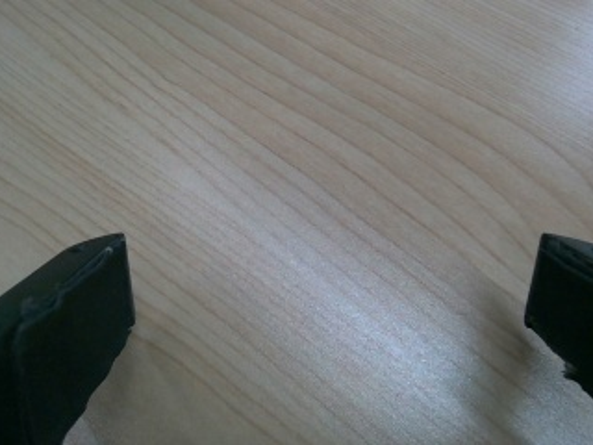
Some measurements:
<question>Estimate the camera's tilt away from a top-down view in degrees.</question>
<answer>~27°</answer>
